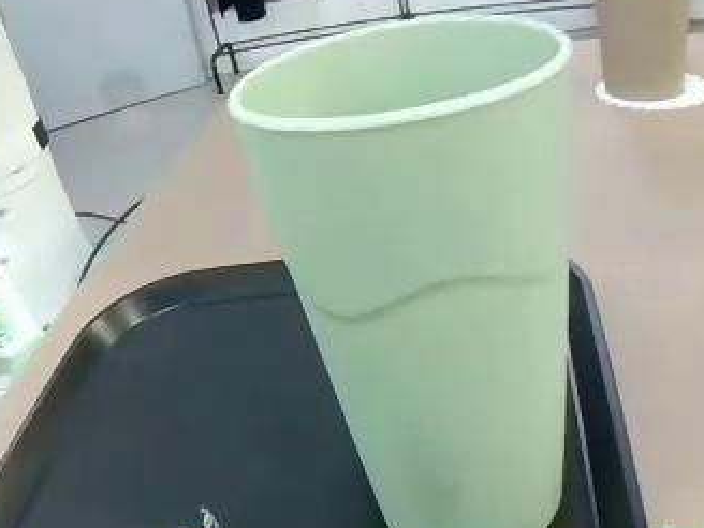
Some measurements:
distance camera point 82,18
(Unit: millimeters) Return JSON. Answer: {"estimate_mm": 3877}
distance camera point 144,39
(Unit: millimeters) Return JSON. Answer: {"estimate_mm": 3930}
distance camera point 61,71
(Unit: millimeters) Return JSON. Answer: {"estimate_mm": 4020}
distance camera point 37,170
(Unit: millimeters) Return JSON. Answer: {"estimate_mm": 668}
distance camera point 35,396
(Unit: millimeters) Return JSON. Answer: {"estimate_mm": 373}
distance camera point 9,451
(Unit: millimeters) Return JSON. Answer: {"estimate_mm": 326}
